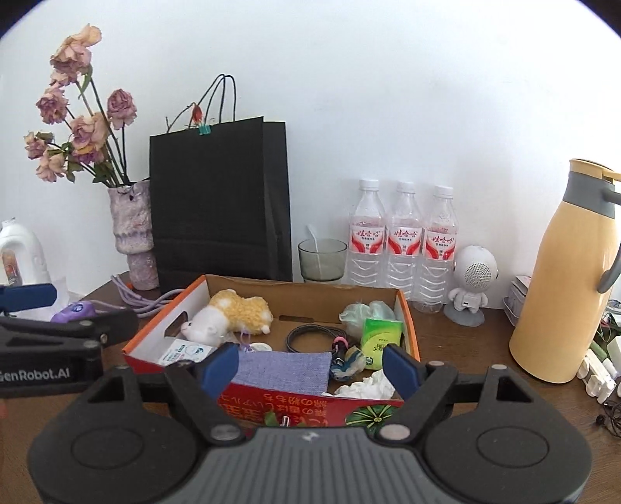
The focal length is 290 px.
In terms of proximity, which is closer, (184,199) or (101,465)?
(101,465)

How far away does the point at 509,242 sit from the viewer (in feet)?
1.47

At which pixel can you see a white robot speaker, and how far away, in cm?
[472, 283], 43.3 cm

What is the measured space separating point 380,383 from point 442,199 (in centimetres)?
31.0

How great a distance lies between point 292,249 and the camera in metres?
0.56

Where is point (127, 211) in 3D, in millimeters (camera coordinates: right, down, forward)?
(-370, -137, 483)

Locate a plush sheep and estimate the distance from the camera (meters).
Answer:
[229,314], 0.410 meters

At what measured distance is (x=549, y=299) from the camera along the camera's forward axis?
0.965 ft

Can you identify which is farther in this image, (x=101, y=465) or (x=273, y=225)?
(x=273, y=225)

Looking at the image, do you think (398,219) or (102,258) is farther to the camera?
(102,258)

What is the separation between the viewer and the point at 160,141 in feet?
1.40

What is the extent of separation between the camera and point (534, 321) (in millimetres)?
320

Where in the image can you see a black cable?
(311,335)

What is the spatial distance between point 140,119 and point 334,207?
1.651 ft

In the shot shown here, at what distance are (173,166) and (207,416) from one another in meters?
0.49

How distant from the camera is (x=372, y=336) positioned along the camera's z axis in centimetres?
35.3

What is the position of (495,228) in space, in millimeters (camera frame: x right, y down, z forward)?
(337, -94, 447)

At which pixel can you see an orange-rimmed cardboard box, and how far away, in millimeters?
(411, 330), 325 millimeters

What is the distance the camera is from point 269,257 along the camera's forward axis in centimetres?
45.2

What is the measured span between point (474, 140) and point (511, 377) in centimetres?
47.4

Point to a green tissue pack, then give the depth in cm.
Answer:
(379,337), 35.1 cm

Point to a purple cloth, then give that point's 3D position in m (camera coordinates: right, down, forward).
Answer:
(283, 366), at (-0.034, 0.108, 0.344)

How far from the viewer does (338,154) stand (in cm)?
46.8
